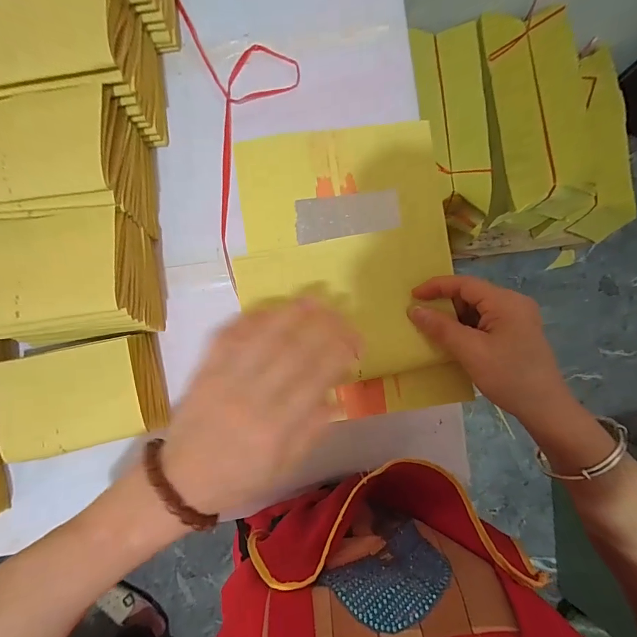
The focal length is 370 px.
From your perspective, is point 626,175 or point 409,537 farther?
point 626,175

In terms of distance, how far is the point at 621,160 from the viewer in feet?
3.724

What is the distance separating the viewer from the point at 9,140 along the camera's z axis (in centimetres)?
39.4

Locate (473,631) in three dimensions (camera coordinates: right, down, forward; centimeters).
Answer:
(8.0, 16.1, 18.1)

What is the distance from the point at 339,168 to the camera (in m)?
0.301

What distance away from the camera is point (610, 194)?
1182mm

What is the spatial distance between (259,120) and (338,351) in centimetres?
40.1

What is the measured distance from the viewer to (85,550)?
21.1 centimetres

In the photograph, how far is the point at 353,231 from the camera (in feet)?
0.977

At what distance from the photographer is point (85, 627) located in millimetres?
1189

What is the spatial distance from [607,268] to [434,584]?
1.609m

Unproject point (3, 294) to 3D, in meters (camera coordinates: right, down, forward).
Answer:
(-0.314, -0.023, 0.384)

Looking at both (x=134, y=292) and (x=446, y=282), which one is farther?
(x=134, y=292)

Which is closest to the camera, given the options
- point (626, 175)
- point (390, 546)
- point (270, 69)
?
point (390, 546)

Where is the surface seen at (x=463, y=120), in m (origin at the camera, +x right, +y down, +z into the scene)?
(0.371, -0.501, 0.963)

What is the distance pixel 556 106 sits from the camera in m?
1.133

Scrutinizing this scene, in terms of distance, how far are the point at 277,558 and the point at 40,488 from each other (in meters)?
0.596

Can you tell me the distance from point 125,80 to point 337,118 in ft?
0.797

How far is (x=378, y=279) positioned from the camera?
28.9 centimetres

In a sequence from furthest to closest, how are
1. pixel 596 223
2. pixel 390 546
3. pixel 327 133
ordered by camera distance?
pixel 596 223 → pixel 327 133 → pixel 390 546

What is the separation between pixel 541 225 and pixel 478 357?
1.264m

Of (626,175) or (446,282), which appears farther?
(626,175)

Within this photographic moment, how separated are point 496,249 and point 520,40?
0.564 metres
